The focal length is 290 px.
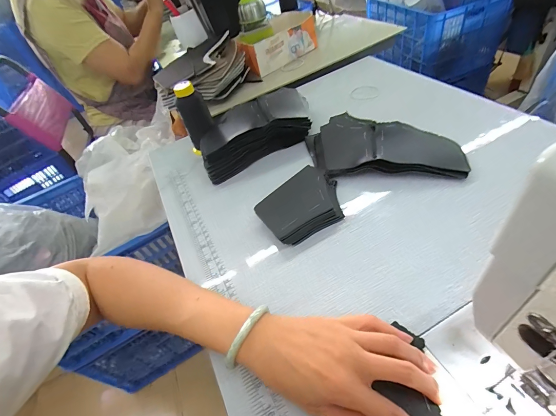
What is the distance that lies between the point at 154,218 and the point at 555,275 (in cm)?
63.2

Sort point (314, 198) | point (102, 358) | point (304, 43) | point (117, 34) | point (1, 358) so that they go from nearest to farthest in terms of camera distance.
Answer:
point (1, 358)
point (314, 198)
point (304, 43)
point (102, 358)
point (117, 34)

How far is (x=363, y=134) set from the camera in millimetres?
428

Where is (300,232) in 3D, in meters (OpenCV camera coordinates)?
(0.027, 0.030, 0.354)

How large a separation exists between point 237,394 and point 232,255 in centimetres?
15.5

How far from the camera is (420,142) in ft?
1.293

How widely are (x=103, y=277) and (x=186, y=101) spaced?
0.987 feet

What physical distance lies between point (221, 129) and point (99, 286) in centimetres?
28.1

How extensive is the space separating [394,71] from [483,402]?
54.5 centimetres

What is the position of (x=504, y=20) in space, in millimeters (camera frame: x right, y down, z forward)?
(968, -799, 1239)

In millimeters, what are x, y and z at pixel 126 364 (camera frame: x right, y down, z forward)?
(-458, 475, 882)

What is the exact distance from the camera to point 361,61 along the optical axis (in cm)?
63.8

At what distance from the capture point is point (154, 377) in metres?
0.962

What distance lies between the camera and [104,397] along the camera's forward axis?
1.166 m

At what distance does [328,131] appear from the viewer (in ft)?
1.524

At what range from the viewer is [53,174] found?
1470 mm

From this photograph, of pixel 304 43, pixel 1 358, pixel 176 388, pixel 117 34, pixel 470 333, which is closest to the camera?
pixel 1 358

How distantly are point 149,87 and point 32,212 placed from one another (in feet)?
1.700

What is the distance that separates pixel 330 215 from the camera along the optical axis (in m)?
0.358

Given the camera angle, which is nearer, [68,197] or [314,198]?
[314,198]

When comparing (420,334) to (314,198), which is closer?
(420,334)

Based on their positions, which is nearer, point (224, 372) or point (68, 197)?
point (224, 372)

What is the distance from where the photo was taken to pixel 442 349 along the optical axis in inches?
10.03
